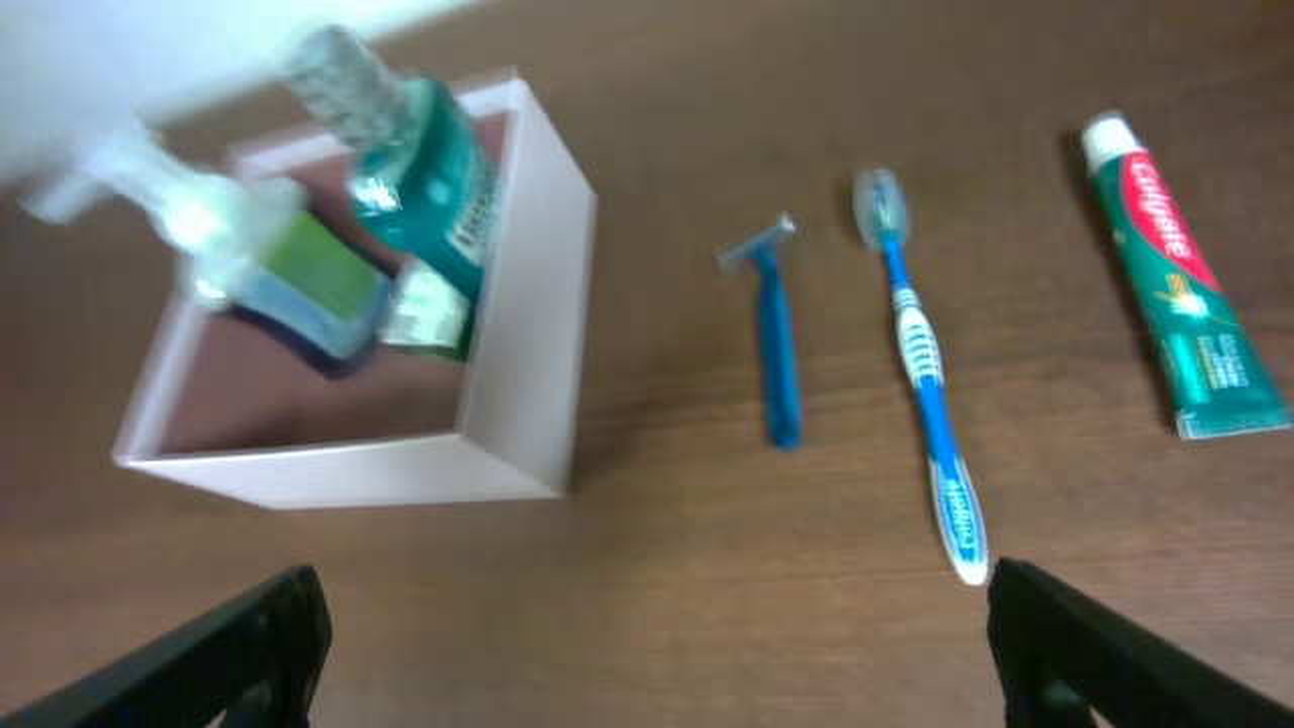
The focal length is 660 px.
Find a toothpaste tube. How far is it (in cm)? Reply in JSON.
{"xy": [1228, 403], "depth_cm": 24.1}
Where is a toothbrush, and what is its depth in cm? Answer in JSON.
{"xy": [878, 195], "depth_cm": 31.4}
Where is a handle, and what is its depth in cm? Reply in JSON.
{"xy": [959, 514], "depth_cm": 25.7}
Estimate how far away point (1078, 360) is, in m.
0.27
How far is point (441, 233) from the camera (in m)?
0.29
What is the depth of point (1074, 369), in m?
0.27
